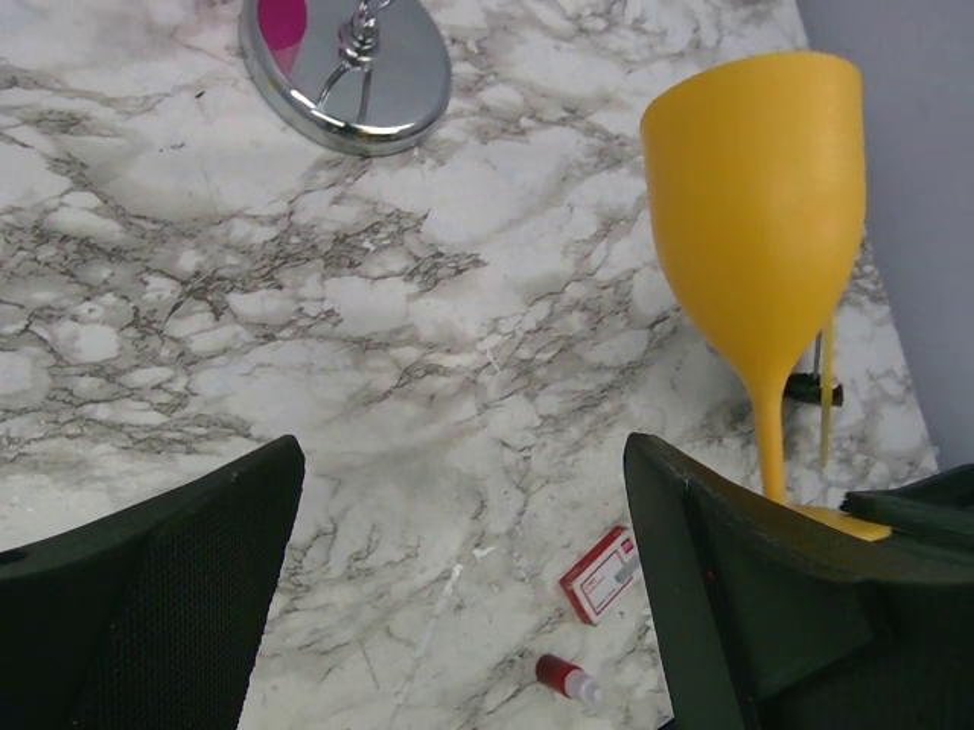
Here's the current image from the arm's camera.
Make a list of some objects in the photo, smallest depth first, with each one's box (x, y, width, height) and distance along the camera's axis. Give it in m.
- small red bottle: [536, 654, 67, 52]; 0.383 m
- round chrome lamp base: [239, 0, 213, 157]; 0.407 m
- red and white box: [559, 526, 82, 99]; 0.440 m

